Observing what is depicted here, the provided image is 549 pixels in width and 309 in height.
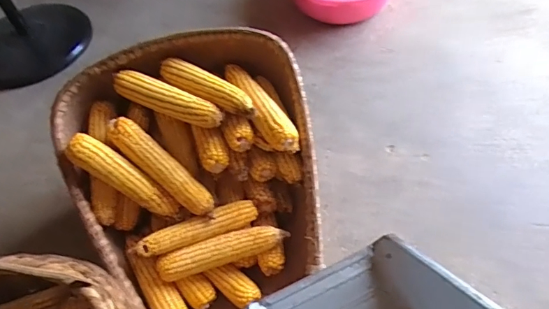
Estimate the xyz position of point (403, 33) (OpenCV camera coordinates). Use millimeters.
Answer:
(369, -345, 1225)

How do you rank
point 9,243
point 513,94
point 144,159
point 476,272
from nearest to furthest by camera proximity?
point 144,159 < point 476,272 < point 9,243 < point 513,94

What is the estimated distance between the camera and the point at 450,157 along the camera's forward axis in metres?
0.95

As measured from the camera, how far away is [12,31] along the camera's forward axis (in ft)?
3.86

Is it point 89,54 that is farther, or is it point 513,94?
point 89,54

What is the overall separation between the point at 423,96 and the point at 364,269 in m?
0.52

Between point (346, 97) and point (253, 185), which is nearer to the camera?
point (253, 185)

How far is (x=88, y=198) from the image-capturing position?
2.419 ft

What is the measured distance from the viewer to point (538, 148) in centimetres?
95.1

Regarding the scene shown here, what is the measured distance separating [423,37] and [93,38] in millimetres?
939

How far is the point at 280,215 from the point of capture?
2.724ft

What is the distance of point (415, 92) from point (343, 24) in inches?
12.88

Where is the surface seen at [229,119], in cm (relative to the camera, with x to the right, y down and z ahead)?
(-7.9, -6.1, 74.8)

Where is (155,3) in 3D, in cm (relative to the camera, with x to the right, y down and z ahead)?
(-35.6, -44.9, 127.6)

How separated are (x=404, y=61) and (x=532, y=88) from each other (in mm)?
318

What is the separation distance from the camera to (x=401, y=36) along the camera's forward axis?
1.22 metres

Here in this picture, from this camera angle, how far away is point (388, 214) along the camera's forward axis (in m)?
0.89

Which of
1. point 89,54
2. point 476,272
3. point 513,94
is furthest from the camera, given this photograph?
point 89,54

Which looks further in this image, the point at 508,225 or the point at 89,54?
the point at 89,54

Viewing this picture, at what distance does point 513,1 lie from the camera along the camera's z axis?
1308 millimetres

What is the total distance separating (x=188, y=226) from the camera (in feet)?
2.43

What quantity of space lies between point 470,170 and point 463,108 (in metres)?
0.19

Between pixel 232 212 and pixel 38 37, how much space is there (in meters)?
0.86
